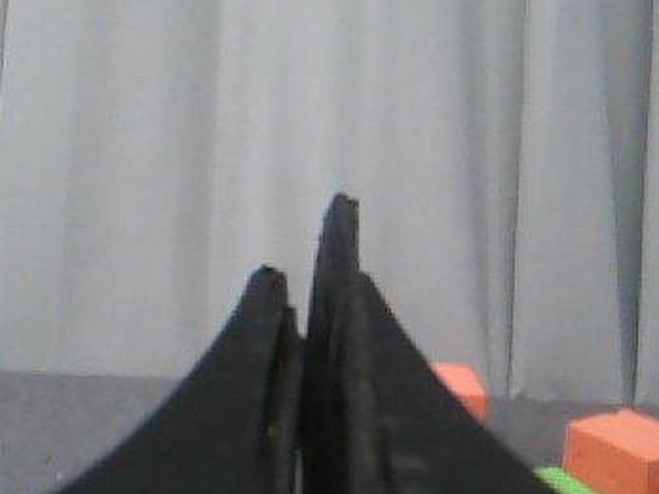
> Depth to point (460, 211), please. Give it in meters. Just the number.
0.79
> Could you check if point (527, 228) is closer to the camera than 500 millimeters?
no
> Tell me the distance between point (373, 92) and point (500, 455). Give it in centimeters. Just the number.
70
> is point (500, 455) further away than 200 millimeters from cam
no
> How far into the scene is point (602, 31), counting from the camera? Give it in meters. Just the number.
0.75
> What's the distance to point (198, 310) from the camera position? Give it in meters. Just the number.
0.81
